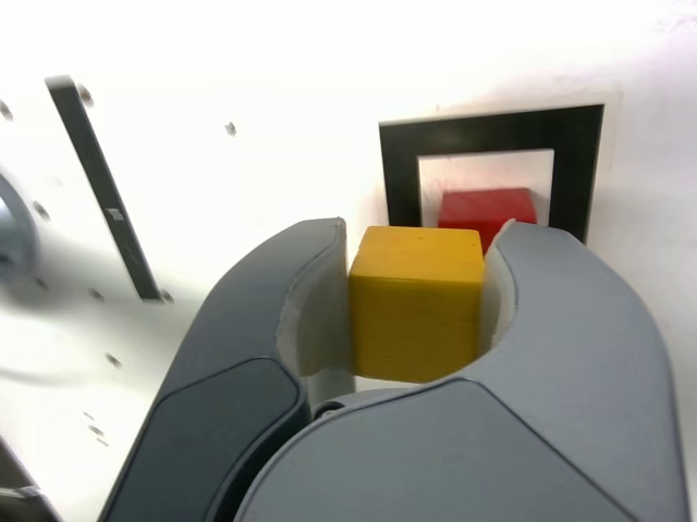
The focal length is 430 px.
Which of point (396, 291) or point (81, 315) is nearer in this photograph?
point (396, 291)

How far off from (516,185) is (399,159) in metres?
0.058

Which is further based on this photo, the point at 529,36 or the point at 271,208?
the point at 271,208

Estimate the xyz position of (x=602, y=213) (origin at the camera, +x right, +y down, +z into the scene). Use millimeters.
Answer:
(122, -23, 200)

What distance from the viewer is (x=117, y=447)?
1.390ft

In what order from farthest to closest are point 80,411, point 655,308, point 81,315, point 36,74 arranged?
point 80,411 → point 81,315 → point 36,74 → point 655,308

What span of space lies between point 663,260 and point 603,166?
0.188 feet

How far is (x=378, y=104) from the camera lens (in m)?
0.202

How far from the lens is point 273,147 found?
22.6cm

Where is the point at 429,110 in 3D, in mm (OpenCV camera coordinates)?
(39, -71, 198)

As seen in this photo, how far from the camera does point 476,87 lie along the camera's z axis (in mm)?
188

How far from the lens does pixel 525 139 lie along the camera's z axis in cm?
19.3

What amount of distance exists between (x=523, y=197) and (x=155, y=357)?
29.4cm

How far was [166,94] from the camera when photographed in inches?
8.96

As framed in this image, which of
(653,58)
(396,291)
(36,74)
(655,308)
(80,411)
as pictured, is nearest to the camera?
(396,291)

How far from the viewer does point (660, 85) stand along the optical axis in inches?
6.71

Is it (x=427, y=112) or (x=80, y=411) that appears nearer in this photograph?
(x=427, y=112)

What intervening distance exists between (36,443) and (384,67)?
0.536 m

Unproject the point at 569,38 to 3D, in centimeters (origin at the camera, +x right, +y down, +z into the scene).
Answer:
(9.1, -9.1, 17.1)

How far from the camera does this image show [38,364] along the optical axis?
0.388 metres

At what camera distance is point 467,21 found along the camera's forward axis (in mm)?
177

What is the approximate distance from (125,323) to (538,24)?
1.075ft

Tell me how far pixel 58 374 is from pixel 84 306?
4.25 inches
